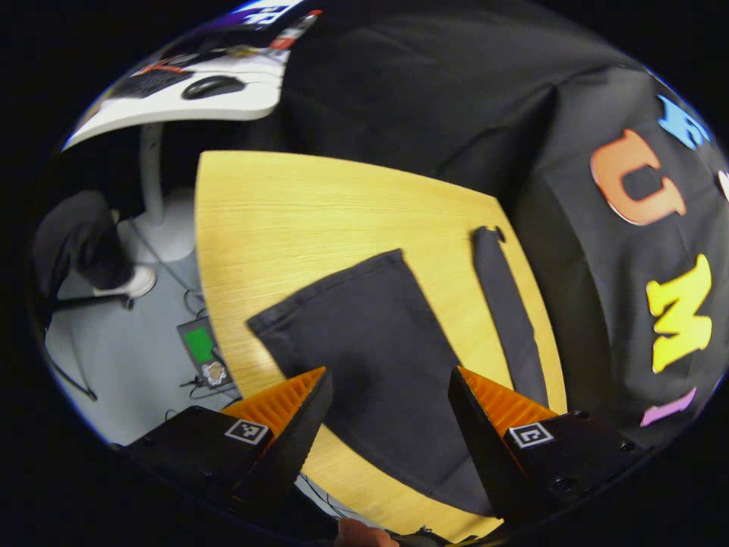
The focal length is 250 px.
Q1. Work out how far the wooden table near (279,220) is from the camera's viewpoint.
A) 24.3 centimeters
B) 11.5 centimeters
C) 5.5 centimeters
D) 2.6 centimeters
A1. A

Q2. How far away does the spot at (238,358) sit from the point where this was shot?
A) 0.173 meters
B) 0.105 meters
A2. A

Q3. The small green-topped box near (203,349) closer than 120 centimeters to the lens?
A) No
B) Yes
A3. B

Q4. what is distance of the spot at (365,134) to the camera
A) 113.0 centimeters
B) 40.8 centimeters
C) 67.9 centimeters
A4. C

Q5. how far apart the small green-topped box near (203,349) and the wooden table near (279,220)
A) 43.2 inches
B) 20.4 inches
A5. B

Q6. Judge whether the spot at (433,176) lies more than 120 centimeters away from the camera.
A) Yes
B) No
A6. B

